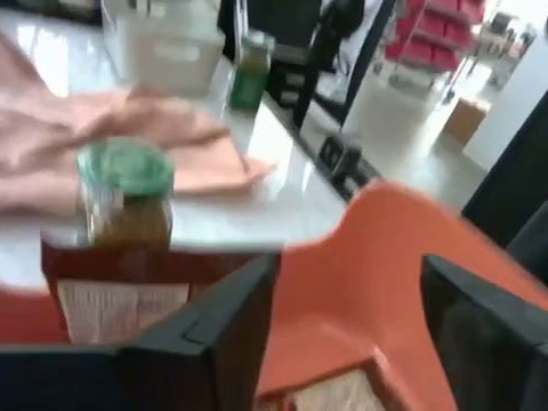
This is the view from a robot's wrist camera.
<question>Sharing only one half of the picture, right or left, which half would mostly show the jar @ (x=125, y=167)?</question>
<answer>left</answer>
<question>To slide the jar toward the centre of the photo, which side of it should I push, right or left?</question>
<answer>left</answer>
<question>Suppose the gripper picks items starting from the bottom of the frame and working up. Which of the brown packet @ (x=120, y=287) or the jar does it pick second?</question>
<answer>the jar</answer>
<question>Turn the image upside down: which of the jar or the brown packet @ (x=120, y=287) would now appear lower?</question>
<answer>the jar</answer>
